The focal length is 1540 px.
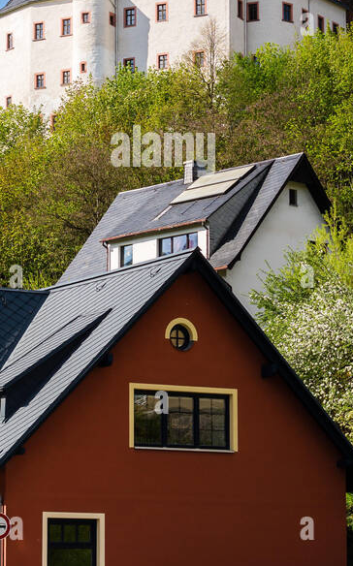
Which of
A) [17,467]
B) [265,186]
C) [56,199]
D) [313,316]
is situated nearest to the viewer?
[17,467]

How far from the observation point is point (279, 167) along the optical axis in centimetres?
5632

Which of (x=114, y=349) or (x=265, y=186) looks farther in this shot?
(x=265, y=186)

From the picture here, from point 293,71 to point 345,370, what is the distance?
136 ft

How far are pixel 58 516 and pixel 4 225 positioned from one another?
4303cm

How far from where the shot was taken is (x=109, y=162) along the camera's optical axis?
240ft

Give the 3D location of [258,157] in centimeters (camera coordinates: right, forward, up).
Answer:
(370, 6945, 567)

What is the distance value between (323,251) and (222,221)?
4.46 m

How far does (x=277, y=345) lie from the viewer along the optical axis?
4241 centimetres

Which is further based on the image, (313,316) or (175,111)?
(175,111)

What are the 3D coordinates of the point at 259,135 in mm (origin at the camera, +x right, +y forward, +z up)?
(3826, 70827, 6816)

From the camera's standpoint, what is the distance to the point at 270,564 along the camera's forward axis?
35.5m

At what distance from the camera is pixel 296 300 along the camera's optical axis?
1851 inches

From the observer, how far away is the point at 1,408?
3455 centimetres

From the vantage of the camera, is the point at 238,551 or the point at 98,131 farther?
the point at 98,131

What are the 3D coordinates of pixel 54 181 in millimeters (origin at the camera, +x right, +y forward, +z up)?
(-5766, 72799, 4798)

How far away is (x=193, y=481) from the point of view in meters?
34.6

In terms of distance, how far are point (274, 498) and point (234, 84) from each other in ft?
149

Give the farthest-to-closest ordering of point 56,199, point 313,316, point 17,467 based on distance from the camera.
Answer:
point 56,199
point 313,316
point 17,467

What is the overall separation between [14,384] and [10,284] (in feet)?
116

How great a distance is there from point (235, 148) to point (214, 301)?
34.8m

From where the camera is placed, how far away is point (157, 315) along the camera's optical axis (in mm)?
34843

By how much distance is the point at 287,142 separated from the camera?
69.5m
